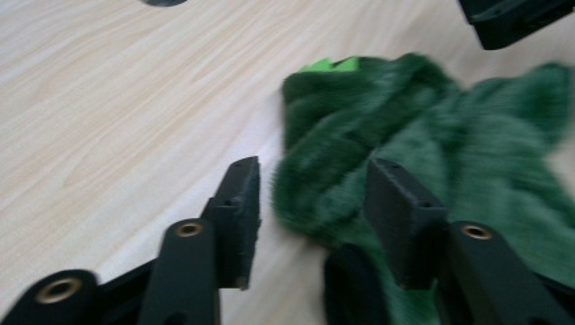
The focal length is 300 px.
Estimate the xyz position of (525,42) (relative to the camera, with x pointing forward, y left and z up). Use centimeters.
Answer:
(25.2, -20.5, 10.4)

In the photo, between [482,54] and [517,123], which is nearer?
[517,123]

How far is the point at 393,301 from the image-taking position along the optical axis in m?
0.114

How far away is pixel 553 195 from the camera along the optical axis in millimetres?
129

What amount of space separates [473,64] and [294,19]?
0.492ft

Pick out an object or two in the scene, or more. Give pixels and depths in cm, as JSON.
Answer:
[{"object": "garment", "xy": [421, 115], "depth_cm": 16.4}]

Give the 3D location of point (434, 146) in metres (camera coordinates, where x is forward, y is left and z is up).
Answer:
(0.149, -0.074, 0.008)

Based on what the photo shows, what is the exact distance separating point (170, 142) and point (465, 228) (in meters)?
0.163

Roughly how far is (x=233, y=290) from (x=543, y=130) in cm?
16.8

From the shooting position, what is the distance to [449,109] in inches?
6.42

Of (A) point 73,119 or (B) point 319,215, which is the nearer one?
(B) point 319,215

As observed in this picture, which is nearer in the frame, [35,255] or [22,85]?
[35,255]

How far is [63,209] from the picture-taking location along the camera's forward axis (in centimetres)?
15.8

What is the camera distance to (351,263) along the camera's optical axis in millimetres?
96

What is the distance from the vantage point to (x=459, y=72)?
0.230m

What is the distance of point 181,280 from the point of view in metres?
0.054

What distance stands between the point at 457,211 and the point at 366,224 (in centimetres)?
3.9

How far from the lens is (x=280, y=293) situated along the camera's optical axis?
145 millimetres
